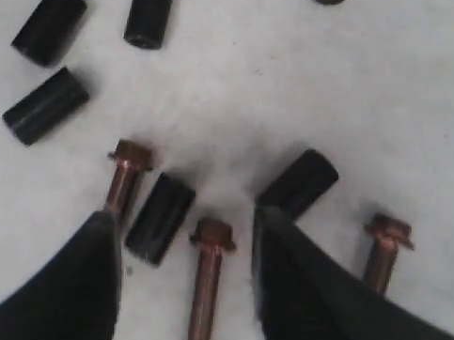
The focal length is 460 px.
The physical length of the black sleeve located at (160, 218) comes to roughly three centimetres.
From the look of it, the copper bolt located at (208, 285) is nineteen centimetres from the camera.
The camera depth at the black sleeve located at (160, 218) is nineteen centimetres.
